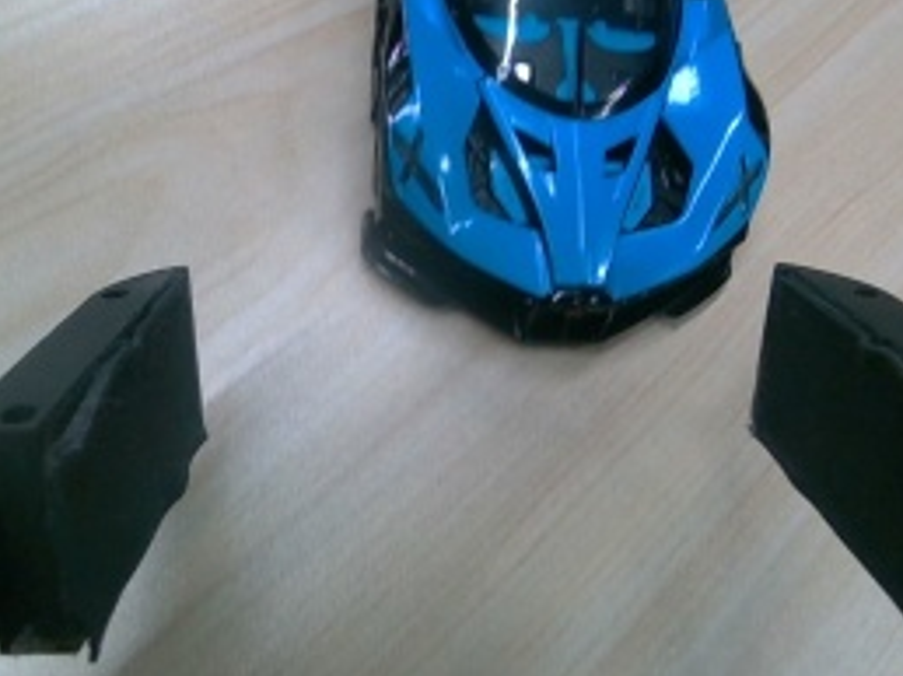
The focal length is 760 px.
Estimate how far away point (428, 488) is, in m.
0.12
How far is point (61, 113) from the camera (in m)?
0.14
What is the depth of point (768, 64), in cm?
17.2
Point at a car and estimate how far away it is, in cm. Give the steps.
Pixel: (568, 117)
Opposite edges: (377, 79), (758, 99)
Size in pixels = sqrt((758 - 377)**2 + (99 - 79)**2) = 382 px
Physical size ~ 6.7 cm
Depth = focal length * physical size / size in pixels = 760 * 6.7 / 382 = 13.3 cm
